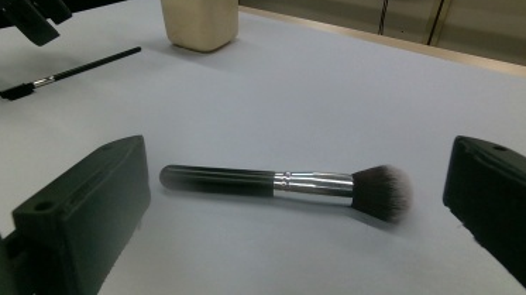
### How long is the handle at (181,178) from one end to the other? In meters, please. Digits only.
0.077

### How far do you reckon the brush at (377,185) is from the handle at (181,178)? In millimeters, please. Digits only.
127

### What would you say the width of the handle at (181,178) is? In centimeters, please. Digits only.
1.6

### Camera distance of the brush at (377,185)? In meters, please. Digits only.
0.188

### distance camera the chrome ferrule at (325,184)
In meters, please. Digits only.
0.198

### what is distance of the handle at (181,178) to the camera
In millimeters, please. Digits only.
207

